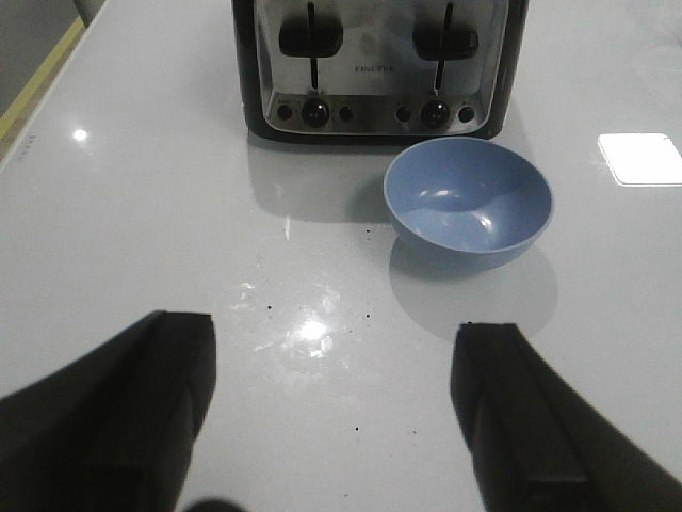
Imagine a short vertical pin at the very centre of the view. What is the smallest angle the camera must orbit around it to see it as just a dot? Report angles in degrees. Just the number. 39
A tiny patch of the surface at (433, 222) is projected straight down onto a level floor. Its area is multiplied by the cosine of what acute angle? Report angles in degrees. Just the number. 4
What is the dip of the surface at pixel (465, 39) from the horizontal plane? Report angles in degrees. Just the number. 18
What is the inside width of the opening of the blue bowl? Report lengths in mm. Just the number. 129
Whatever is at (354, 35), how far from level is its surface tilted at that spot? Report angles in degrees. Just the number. 88
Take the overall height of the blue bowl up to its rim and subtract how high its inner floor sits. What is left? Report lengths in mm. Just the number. 57
